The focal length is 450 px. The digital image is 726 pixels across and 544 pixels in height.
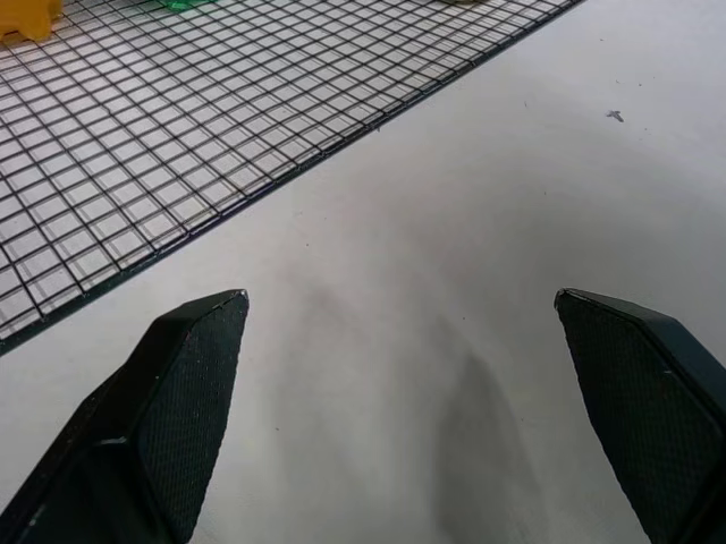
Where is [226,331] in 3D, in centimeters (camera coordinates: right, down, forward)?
(-2.8, 1.1, 8.9)

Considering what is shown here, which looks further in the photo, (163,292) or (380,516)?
(163,292)

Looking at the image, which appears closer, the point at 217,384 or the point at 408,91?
the point at 217,384

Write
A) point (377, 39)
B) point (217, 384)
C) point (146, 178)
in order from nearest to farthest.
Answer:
point (217, 384) → point (146, 178) → point (377, 39)

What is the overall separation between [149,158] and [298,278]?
0.09 m

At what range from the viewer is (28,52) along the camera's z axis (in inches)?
9.19

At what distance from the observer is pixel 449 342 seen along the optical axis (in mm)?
127

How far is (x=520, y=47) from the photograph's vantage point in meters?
0.23

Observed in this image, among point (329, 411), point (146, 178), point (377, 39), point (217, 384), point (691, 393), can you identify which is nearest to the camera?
point (691, 393)

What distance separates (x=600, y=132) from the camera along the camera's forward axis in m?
0.19

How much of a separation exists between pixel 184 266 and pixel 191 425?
3.28 inches

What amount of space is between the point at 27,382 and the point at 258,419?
0.215ft

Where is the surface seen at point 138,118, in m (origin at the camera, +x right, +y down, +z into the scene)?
(-0.100, -0.069, 0.196)

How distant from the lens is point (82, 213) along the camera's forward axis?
160mm

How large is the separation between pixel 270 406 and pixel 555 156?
5.58 inches

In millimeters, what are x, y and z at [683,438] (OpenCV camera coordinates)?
(44, 23, 62)

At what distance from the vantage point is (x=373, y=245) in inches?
5.87

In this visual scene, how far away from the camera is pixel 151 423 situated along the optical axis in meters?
0.06

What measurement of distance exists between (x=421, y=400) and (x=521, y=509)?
0.03 metres

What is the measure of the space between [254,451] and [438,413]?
0.153 feet

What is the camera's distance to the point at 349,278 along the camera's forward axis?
0.463 feet

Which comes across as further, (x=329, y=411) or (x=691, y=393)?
(x=329, y=411)

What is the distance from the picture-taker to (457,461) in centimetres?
10.8
